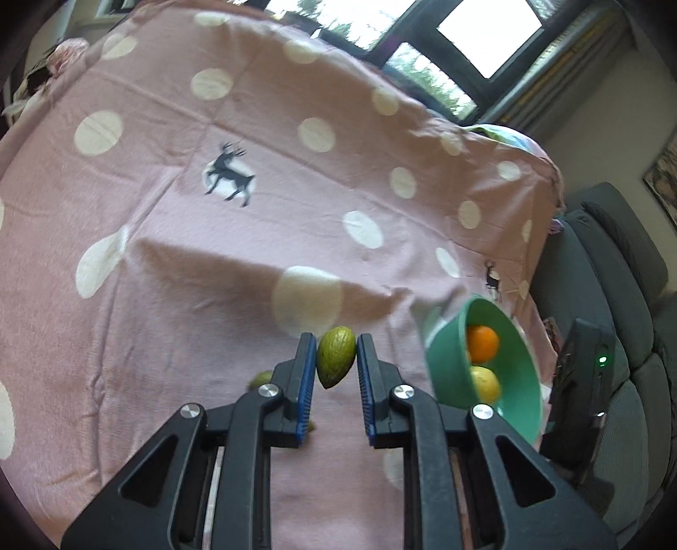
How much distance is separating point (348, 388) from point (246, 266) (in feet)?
0.447

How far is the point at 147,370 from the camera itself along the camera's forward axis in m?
0.132

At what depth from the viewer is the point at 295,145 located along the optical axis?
0.363 m

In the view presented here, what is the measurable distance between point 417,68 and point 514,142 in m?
0.753

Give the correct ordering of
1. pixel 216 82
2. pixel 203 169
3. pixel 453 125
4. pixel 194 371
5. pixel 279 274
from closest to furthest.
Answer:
pixel 194 371
pixel 279 274
pixel 203 169
pixel 216 82
pixel 453 125

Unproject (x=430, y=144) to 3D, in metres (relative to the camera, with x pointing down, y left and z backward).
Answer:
(-0.300, -0.206, -0.508)

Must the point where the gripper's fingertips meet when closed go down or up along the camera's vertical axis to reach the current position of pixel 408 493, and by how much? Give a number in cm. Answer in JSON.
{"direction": "down", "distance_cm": 1.8}

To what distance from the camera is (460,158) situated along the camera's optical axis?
1.750ft

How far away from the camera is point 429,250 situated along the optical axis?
44.7cm

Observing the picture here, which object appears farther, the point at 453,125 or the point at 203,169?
the point at 453,125

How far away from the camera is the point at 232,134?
301 mm

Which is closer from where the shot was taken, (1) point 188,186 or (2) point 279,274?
(2) point 279,274

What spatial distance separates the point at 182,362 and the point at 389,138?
0.510 metres

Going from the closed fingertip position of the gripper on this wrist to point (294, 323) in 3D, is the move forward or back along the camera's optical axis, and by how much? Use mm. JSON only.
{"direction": "forward", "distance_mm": 91}

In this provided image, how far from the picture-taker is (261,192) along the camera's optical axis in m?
0.296

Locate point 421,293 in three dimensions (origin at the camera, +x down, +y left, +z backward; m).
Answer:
(0.021, -0.102, -0.309)

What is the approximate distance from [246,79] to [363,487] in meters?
0.544

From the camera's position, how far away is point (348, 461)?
17.5 centimetres

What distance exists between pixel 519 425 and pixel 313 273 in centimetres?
33.2

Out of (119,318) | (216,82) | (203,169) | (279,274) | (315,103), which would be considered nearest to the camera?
(119,318)

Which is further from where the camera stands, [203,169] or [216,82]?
[216,82]

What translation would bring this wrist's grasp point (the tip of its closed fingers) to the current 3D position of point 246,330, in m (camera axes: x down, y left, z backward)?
(0.008, 0.074, -0.065)

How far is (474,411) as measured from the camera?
65 millimetres

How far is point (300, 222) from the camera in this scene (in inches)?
12.16

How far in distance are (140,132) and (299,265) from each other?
0.885ft

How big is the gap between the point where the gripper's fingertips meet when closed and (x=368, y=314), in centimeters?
13.4

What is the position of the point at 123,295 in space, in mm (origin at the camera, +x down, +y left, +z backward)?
(13, 149, -133)
